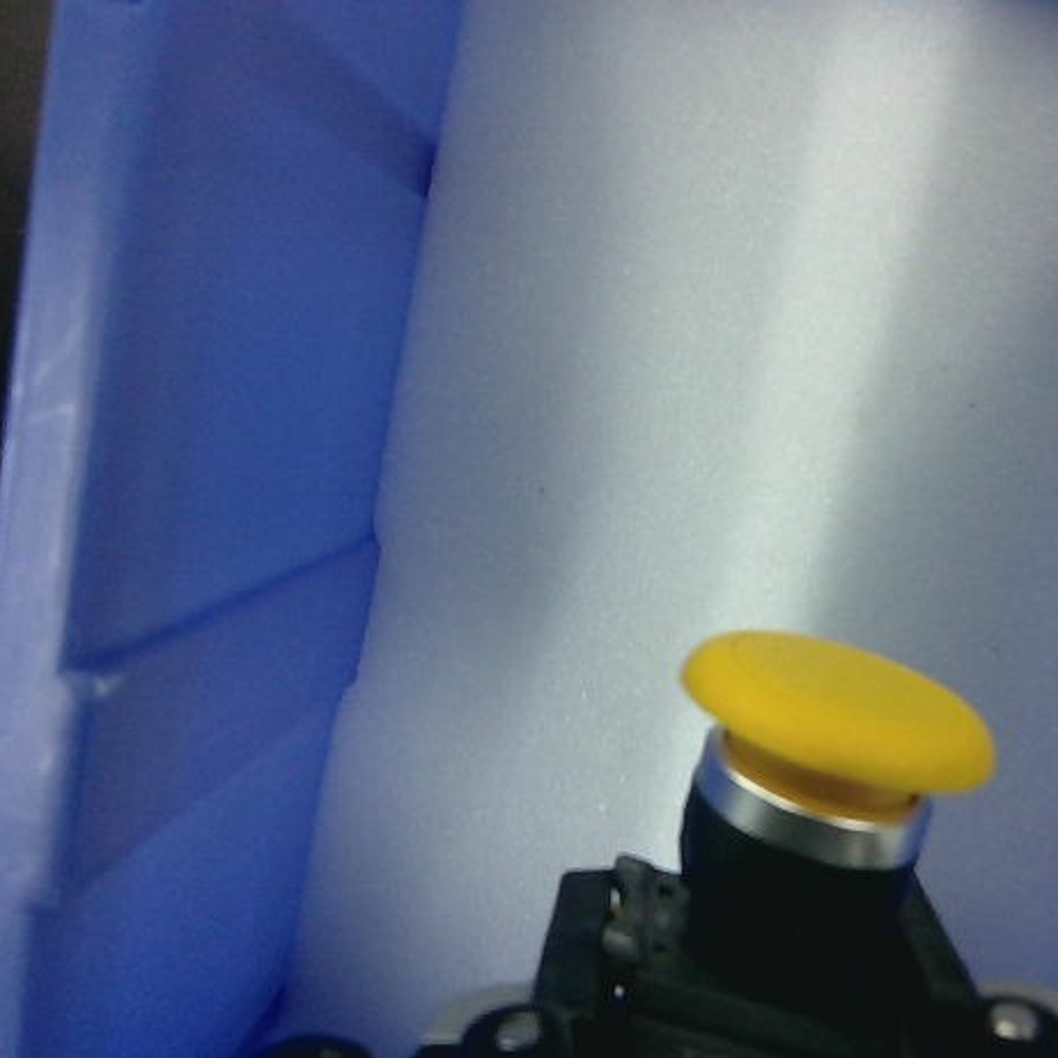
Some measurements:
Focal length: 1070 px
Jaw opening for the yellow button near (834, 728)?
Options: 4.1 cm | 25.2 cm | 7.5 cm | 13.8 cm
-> 4.1 cm
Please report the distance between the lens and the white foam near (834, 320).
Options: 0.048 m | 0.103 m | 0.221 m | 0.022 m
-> 0.221 m
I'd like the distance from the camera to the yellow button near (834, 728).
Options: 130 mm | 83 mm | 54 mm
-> 130 mm
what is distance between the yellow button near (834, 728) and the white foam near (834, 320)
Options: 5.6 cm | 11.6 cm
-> 11.6 cm
